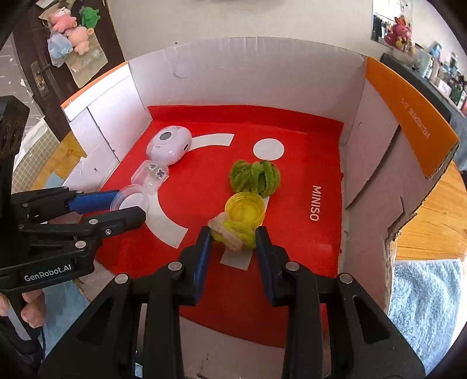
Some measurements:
0.51 inches wide hole, the green scrunchie located at <260, 178> pass or not
(Y/N)
N
Determine the length of the green scrunchie located at <260, 178>.
1.6 inches
So how far is the cardboard box located at <347, 88> from the green scrunchie located at <260, 178>?
4.8 inches
